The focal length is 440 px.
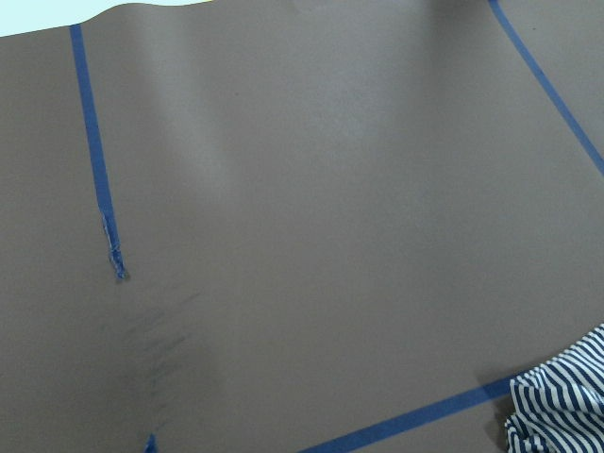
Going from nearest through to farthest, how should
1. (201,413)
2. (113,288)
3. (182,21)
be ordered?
(201,413) → (113,288) → (182,21)

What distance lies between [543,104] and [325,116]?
0.667 ft

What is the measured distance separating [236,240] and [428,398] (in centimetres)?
17.3

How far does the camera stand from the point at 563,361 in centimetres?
30.1

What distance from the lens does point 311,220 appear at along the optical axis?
33.9cm

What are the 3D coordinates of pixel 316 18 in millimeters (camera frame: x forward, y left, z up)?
(426, -14, 205)

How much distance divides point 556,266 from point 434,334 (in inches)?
4.53

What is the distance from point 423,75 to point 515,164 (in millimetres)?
116

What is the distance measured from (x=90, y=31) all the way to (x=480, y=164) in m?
0.368

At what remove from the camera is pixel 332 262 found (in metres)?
0.325

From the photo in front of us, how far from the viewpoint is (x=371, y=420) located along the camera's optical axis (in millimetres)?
284

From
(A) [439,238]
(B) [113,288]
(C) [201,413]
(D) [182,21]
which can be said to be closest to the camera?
(C) [201,413]

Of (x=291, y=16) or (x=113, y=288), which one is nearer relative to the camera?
(x=113, y=288)

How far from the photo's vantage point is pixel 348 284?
1.047ft

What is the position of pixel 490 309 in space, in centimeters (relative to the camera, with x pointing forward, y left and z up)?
(31.9, -13.7, -5.8)

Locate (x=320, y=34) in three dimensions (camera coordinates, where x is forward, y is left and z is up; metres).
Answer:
(0.418, -0.017, 0.185)

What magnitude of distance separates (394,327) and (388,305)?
0.016 metres

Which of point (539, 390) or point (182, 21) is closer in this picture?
point (539, 390)

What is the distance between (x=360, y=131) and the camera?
14.78 inches

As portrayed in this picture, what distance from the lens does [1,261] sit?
30.9cm

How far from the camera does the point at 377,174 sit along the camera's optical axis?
359mm

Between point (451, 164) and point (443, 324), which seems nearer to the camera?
point (443, 324)

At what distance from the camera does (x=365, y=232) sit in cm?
33.7
